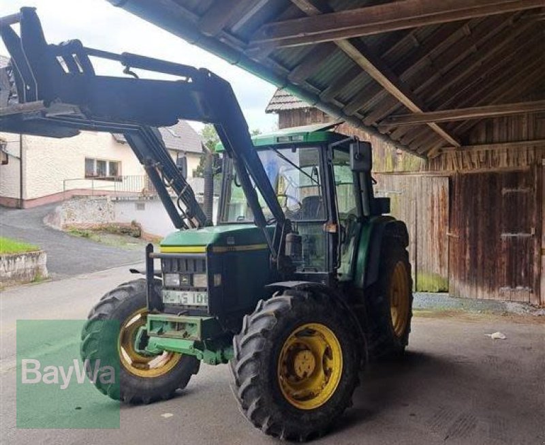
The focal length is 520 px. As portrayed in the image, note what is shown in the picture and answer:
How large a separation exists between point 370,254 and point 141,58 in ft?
9.79

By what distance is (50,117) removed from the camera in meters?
3.29

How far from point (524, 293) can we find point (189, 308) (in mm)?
7089

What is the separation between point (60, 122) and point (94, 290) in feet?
26.2

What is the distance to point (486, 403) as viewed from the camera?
4457 millimetres

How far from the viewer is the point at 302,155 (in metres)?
4.92

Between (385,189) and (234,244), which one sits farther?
(385,189)

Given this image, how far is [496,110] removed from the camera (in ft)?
21.6

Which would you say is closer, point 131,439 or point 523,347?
point 131,439

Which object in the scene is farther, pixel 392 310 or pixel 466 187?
pixel 466 187

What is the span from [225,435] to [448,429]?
167 cm

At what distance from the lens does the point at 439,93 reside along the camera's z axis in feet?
23.2

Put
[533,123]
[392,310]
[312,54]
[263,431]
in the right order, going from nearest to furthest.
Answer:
[263,431] < [312,54] < [392,310] < [533,123]

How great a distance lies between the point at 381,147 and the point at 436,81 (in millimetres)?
3663

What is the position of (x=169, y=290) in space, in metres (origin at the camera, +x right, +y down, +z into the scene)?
(-0.83, 0.55, 4.20)

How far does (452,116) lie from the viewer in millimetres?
6641

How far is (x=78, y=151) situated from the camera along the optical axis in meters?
23.3

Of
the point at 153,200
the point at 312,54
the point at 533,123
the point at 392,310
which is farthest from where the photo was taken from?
the point at 153,200

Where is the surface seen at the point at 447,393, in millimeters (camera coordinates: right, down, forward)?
(1586, 1546, 4695)

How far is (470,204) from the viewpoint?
30.9ft

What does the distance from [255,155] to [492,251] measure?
263 inches

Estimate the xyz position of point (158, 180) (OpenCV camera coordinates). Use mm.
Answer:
(-1012, -368, 4605)

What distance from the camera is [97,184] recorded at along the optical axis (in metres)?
24.5
